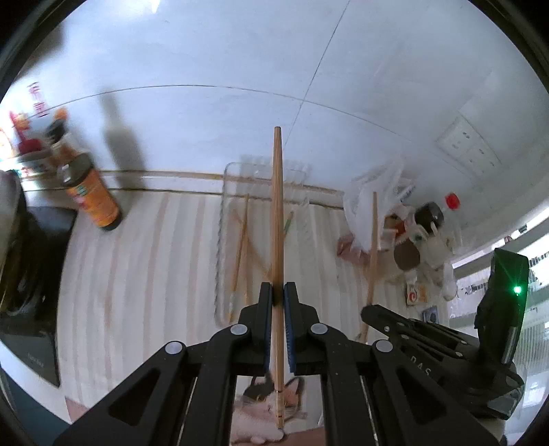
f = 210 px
<question>Which is closer to where the photo was taken from, the spot at pixel <377, 102> or the spot at pixel <352, 129>?</question>
<answer>the spot at pixel <377, 102></answer>
<question>Which is closer to where the photo was taken from, the spot at pixel <324, 106> or the spot at pixel <110, 185>?</question>
<answer>the spot at pixel <324, 106></answer>
<question>Please report the distance between the lens and the spot at pixel <352, 245>.</question>
<answer>40.7 centimeters</answer>
<question>Based on this photo, what's the distance between the spot at pixel <352, 245> and the spot at pixel <441, 147>?</question>
<answer>27.6 centimeters</answer>
<question>Give me the range from the camera to the spot at pixel <319, 309>.</question>
<answer>36.4 centimeters</answer>
<question>Depth estimate for the spot at pixel <441, 147>, please.</question>
<answer>28.1 centimeters</answer>
<question>If you stretched a string from the spot at pixel <352, 129> straight to the spot at pixel <110, 185>, how long would it be?</question>
<answer>47.8 centimeters</answer>
